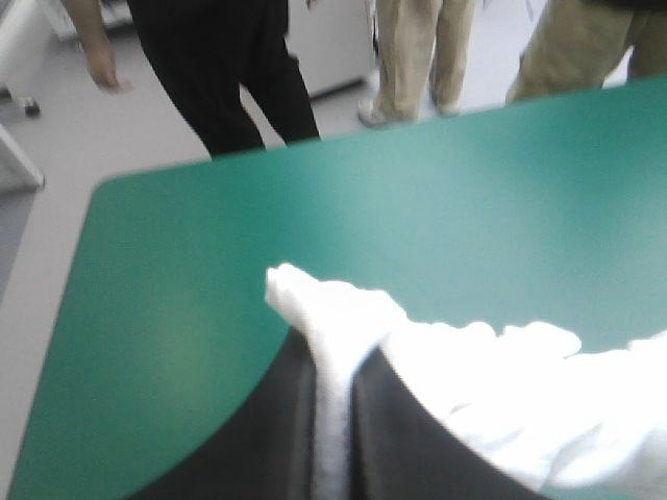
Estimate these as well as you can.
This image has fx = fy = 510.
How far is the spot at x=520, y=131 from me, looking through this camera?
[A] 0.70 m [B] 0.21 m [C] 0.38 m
[A] 0.70 m
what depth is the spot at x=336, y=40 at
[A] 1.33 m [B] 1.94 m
[B] 1.94 m
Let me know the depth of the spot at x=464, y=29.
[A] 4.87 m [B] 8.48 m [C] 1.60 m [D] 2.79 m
[C] 1.60 m
